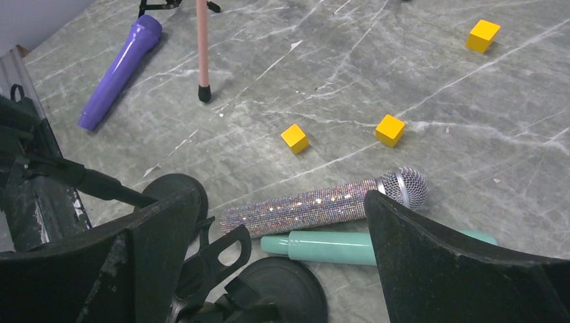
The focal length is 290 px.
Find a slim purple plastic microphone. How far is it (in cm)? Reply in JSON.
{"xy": [145, 31], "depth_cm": 51.9}
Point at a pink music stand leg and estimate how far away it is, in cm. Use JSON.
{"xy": [204, 92], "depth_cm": 45.2}
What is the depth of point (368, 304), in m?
0.304
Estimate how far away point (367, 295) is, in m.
0.307
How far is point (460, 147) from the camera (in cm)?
34.1
